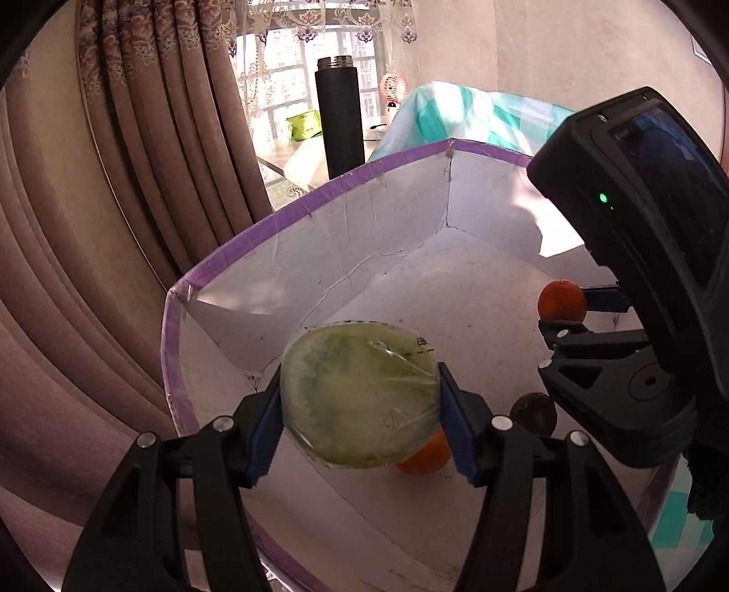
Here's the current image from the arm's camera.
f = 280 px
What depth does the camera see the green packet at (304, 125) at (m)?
approximately 0.753 metres
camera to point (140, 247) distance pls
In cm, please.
approximately 52.1 centimetres
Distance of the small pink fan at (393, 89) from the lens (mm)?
approximately 617 millimetres
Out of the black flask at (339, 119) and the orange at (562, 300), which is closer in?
the orange
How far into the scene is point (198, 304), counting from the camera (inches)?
approximately 6.2 inches
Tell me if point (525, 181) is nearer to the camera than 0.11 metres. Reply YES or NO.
NO
